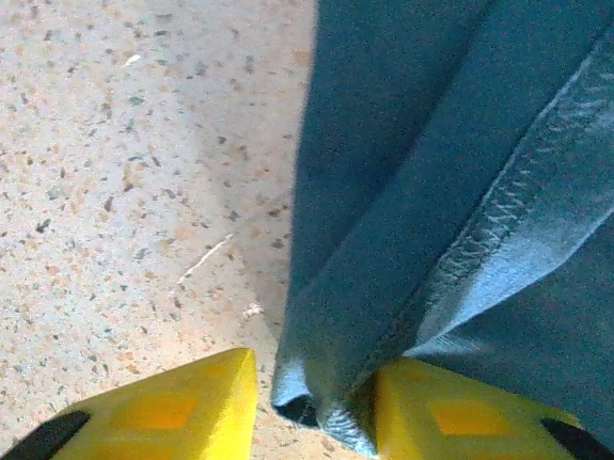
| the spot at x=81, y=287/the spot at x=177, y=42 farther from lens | the spot at x=81, y=287 |
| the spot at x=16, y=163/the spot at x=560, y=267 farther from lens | the spot at x=16, y=163 |
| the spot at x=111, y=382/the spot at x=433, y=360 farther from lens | the spot at x=111, y=382 |
